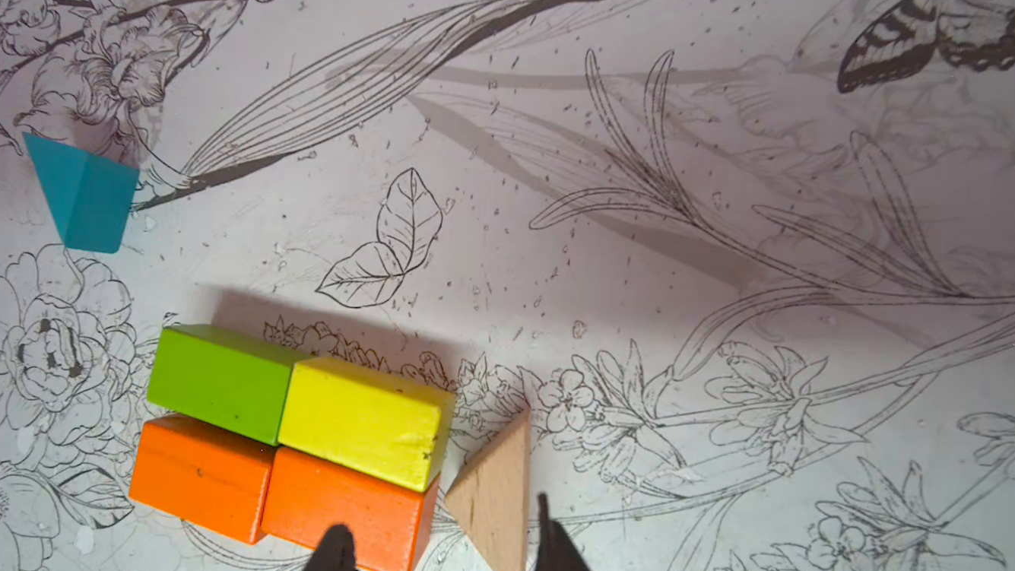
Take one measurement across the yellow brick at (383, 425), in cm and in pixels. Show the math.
True size ≈ 6.2 cm
Opposite edges: (287, 395), (445, 445)
Size in pixels = sqrt((445 - 287)^2 + (445 - 395)^2) = 166 px
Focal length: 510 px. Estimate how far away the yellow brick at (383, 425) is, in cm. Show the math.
Depth = focal length * true size / size in pixels = 510 * 6.2 / 166 = 19.0 cm
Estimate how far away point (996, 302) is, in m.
0.17
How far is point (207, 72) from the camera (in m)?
0.25
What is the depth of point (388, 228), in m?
0.23
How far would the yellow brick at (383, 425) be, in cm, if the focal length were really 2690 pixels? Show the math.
Depth = focal length * true size / size in pixels = 2690 * 6.2 / 166 = 100.5 cm
